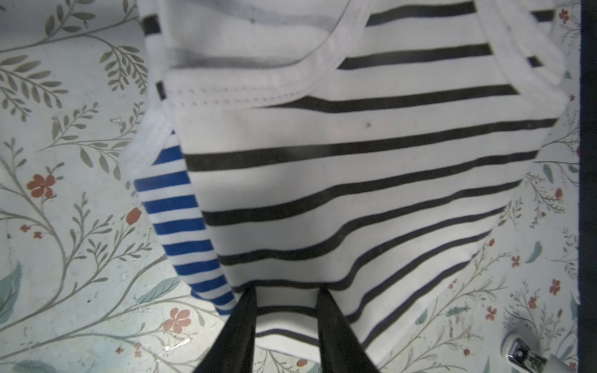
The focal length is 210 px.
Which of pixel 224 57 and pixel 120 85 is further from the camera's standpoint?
pixel 120 85

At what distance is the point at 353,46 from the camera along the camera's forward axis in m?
0.085

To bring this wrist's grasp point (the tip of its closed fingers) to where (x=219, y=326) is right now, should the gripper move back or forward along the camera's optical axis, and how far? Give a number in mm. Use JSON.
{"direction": "forward", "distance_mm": 47}

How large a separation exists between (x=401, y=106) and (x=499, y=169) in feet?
0.277

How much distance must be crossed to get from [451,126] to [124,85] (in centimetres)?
18.4

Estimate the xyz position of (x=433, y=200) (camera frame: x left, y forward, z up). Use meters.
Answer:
(-0.082, 0.119, -0.009)

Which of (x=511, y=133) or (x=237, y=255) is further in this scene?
(x=511, y=133)

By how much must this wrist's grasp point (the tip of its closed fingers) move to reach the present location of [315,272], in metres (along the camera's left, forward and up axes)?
(-0.011, 0.001, 0.012)

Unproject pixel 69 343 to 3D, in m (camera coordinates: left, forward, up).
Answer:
(0.128, 0.121, -0.087)

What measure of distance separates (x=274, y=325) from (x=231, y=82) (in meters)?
0.098

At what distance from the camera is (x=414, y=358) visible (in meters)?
0.184

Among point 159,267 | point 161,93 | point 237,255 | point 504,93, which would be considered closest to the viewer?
point 161,93

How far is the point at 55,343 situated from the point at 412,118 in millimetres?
225

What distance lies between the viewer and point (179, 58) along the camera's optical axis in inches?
2.52

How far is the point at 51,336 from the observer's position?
11.9 cm

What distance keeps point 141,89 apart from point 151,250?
0.092 meters

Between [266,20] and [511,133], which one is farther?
[511,133]

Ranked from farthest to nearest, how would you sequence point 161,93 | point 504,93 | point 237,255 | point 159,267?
point 159,267 > point 504,93 > point 237,255 > point 161,93

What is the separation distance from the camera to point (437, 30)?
93mm

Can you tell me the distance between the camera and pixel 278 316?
0.096m

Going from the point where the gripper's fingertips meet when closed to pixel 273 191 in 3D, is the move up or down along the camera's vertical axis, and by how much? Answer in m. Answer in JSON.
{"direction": "up", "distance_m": 0.047}

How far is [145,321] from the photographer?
0.131m

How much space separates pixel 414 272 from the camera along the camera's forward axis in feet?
0.423

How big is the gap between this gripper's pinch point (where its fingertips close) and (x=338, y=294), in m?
0.024

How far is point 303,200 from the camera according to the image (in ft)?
0.290

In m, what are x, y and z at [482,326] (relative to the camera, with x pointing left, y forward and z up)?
(-0.188, 0.203, -0.130)

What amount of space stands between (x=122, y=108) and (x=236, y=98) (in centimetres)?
9.9
